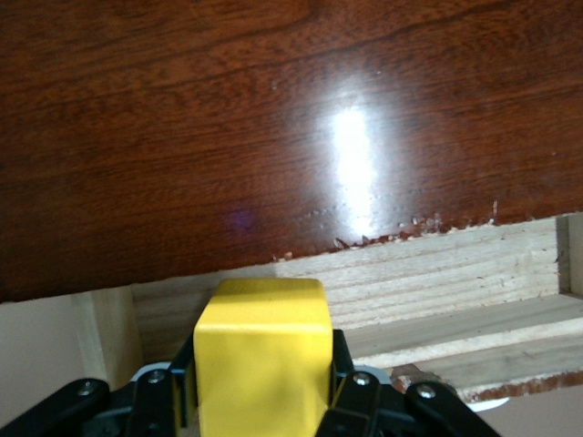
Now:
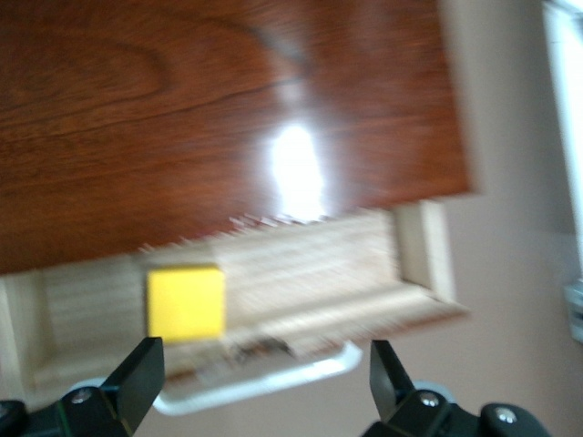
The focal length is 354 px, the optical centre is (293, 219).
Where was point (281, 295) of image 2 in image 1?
[412, 306]
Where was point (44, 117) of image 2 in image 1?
[146, 59]
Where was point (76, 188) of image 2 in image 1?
[190, 166]
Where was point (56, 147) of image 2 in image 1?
[163, 104]
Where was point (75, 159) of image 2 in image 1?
[189, 123]
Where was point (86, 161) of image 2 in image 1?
[205, 126]
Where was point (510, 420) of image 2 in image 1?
on the gripper
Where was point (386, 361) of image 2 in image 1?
on the gripper
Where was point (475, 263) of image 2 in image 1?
out of view
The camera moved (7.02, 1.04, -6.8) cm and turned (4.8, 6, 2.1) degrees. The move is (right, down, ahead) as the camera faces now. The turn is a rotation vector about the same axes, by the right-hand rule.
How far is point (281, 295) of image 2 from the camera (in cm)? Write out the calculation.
In image 1: (412, 306)
Lens distortion: small
With the camera's turn undone = (412, 306) rotated by (-4.8, -6, -2.1) degrees = (378, 331)
Parallax in x = 378 - 281 = 97 px
Pixels from centre = 378 - 293 = 85 px
Depth = (focal length * move right - pixels from centre * move ahead) / parallax = (354 * 7.02 - 85 * (-6.8)) / 97 = (2485.08 - (-578)) / 97 = 3063.08 / 97 = 31.6 cm
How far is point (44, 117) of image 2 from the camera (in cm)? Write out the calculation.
In image 1: (146, 59)
Lens distortion: small
With the camera's turn undone = (146, 59) rotated by (-4.8, -6, -2.1) degrees = (101, 93)
Parallax in x = 101 - 44 = 57 px
Pixels from centre = 101 - 293 = -192 px
Depth = (focal length * move right - pixels from centre * move ahead) / parallax = (354 * 7.02 - (-192) * (-6.8)) / 57 = (2485.08 - 1305.6) / 57 = 1179.48 / 57 = 20.7 cm
